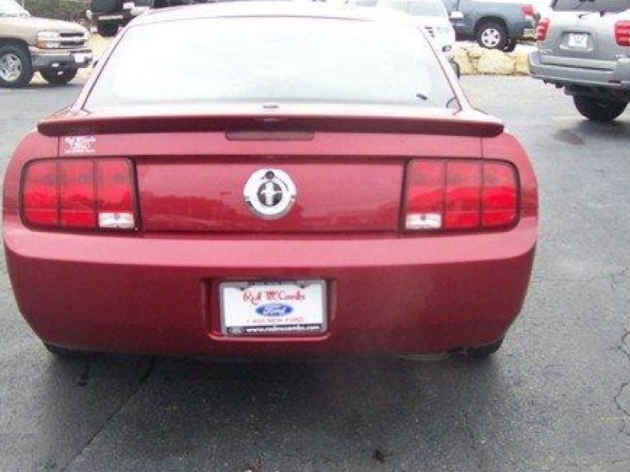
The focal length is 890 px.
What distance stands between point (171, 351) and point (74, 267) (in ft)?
1.40

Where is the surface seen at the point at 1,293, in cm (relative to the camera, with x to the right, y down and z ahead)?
(-169, 31, 475)

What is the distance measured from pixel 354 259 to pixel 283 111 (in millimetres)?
536

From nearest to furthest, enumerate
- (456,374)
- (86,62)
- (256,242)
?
1. (256,242)
2. (456,374)
3. (86,62)

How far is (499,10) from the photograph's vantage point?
2362 cm

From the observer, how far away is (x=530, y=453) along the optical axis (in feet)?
10.3

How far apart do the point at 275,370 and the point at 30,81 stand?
14567 mm

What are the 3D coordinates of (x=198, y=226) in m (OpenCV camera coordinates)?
(-0.38, -0.03, 2.87)

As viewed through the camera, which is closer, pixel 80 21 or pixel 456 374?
pixel 456 374

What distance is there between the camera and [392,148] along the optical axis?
2940 mm

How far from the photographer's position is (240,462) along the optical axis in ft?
9.91

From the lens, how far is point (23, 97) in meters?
14.5

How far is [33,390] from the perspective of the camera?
356 cm

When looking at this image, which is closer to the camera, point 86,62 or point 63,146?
point 63,146

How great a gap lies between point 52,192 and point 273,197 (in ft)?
2.49

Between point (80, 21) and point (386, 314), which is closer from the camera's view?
point (386, 314)

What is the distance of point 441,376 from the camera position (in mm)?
3782

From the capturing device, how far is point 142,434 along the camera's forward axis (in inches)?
126

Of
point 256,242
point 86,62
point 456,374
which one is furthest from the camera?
point 86,62

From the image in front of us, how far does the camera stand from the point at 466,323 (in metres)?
3.05

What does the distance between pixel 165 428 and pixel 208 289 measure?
26.6 inches

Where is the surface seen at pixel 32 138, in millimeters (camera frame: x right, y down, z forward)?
(-997, -345, 3104)

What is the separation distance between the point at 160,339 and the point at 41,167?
715mm
